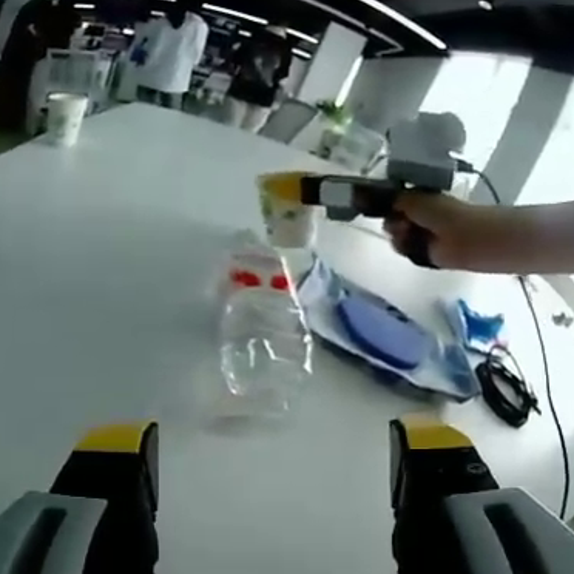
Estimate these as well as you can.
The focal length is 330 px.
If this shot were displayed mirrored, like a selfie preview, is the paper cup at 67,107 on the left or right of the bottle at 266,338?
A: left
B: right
B
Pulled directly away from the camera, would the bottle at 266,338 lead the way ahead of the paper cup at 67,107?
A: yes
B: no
B
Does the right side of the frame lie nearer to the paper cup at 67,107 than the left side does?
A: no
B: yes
A
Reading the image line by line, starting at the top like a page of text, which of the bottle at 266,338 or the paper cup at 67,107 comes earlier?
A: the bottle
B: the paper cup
B
